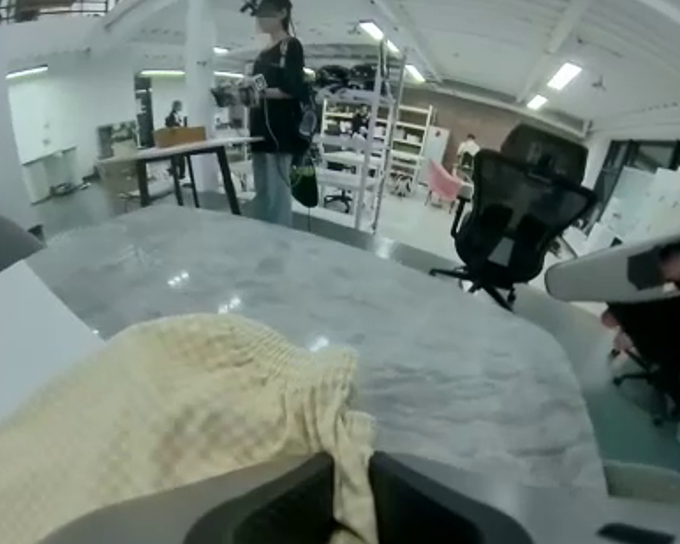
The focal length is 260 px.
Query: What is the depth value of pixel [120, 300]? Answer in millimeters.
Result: 198 mm
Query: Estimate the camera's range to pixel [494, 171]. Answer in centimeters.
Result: 101.5 cm
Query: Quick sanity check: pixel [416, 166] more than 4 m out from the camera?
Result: Yes
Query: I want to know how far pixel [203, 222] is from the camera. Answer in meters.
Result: 0.355 m
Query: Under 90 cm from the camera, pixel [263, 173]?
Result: No
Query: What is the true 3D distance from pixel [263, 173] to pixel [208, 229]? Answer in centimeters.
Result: 141.1 cm
